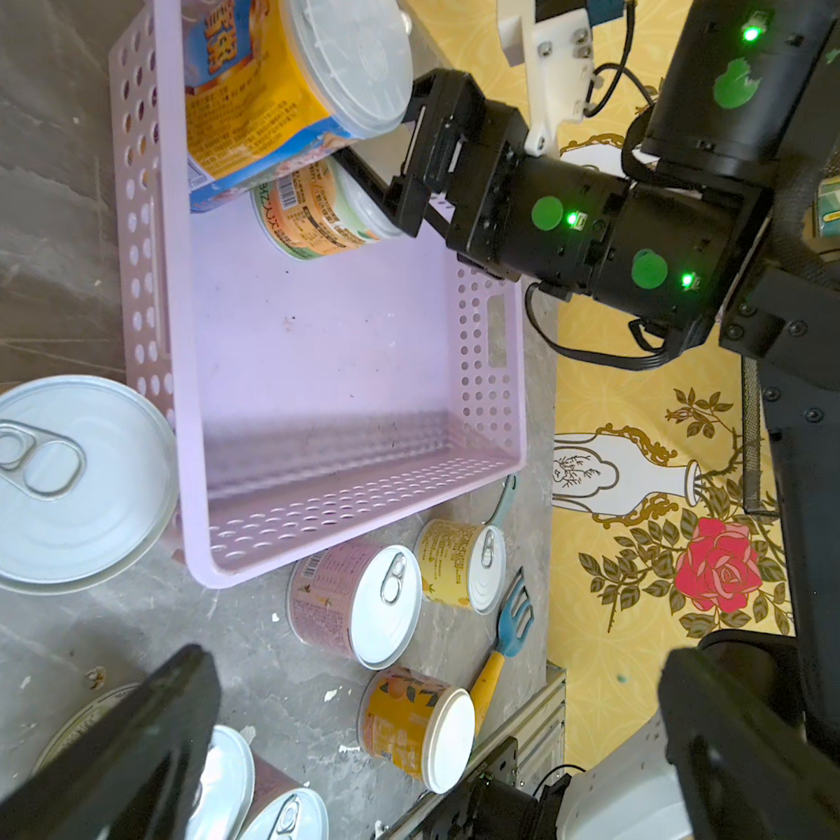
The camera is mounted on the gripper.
[request] What's the horizontal offset of the orange can located at (416,715) from the tool tip in this view?
[reply] Left by 1.1 centimetres
[request] in my own camera frame should I move up or down so I'm pointing straight at the orange can located at (416,715)
[reply] Down
[request] Measured only along the gripper's pointing direction, how far away from the fingertips is the orange can located at (416,715)?
[reply] Approximately 15.9 centimetres
